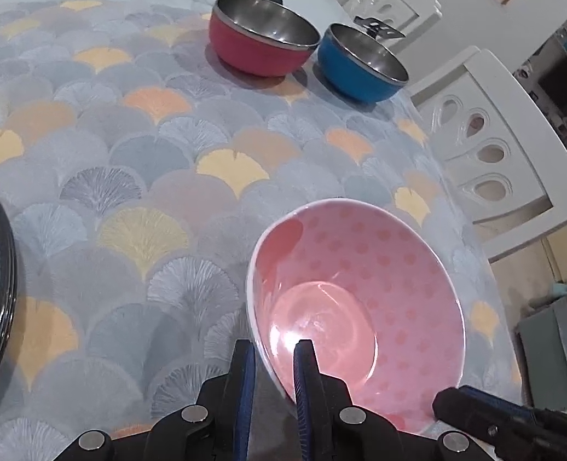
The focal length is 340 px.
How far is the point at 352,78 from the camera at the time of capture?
353 mm

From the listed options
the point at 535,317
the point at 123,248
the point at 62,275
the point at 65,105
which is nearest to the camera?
the point at 62,275

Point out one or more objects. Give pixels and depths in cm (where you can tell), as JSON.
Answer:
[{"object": "pink bowl", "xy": [358, 304], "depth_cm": 20.1}, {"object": "red bowl", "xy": [262, 35]}, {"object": "blue bowl", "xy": [358, 63], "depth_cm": 33.4}]

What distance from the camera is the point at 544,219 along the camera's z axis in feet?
1.181

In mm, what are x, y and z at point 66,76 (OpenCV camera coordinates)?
(-192, -145, 234)

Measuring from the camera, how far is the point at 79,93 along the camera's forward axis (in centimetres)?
23.1

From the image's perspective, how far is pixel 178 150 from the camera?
0.242m

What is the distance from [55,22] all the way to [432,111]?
60.3cm

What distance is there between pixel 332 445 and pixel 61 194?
211 millimetres

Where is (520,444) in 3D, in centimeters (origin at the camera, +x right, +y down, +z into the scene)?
(9.5, 8.0, 8.7)

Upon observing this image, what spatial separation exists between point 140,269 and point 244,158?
0.126 meters

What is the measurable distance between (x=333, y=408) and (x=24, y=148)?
0.253 m

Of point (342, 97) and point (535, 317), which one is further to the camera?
point (535, 317)

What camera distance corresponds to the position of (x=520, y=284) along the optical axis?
190.8cm

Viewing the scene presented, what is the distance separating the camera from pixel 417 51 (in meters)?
1.174

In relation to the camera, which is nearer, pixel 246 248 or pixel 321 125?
pixel 246 248

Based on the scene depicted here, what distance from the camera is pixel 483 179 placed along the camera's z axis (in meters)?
0.454

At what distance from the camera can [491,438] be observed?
108 millimetres
